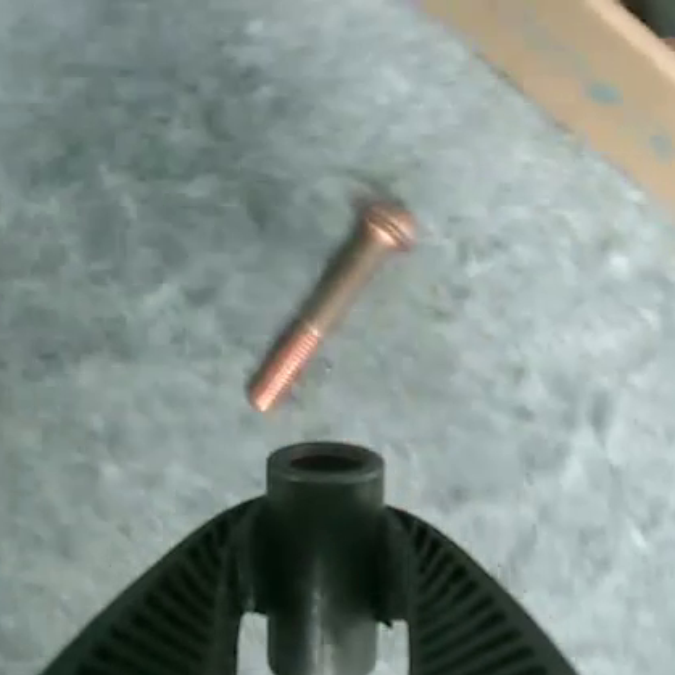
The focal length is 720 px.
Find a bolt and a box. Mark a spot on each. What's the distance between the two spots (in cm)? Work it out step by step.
Bolt: at (384, 232), depth ≈ 21.6 cm
Box: at (580, 57), depth ≈ 20.2 cm
Gap in the image plane ≈ 7.0 cm
Depth gap = 21.6 - 20.2 = 1.4 cm
Total distance = √(gap in the image plane² + depth gap²) = √(7.0² + 1.4²) = 7.1 cm
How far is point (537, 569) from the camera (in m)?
0.23
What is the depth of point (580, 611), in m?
0.23
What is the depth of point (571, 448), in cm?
23.1
